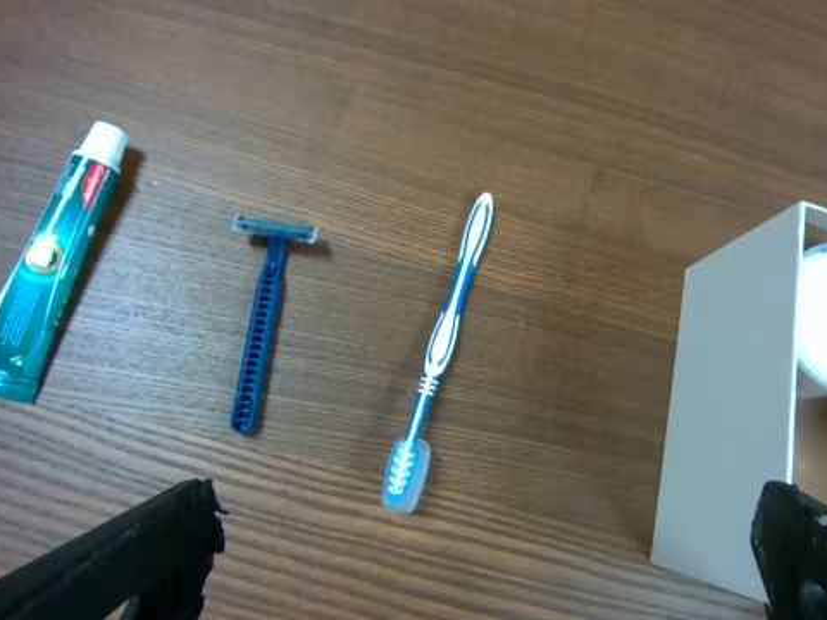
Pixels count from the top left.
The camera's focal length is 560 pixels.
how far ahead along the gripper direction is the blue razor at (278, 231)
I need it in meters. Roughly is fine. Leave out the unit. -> 0.22
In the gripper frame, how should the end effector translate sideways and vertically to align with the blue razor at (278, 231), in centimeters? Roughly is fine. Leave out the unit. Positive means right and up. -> (-11, -2)
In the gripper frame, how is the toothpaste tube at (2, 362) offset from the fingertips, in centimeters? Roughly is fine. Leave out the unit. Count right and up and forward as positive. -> (-23, -6, 15)
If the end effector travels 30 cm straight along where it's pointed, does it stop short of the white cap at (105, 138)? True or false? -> False.
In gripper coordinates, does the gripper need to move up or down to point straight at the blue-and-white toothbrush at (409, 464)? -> down
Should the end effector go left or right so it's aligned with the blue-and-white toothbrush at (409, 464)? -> left
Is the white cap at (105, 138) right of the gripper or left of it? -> left
